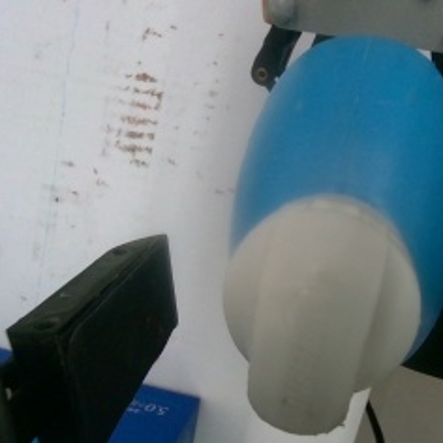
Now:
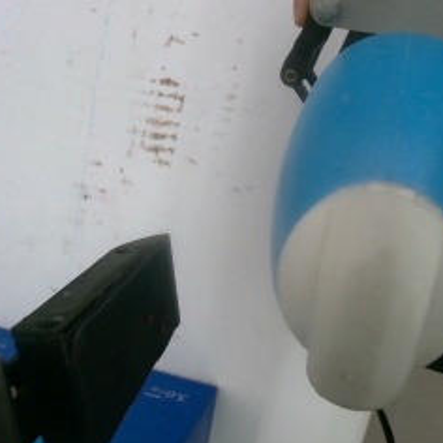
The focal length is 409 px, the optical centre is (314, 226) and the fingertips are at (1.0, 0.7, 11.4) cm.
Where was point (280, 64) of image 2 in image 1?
[251, 63]
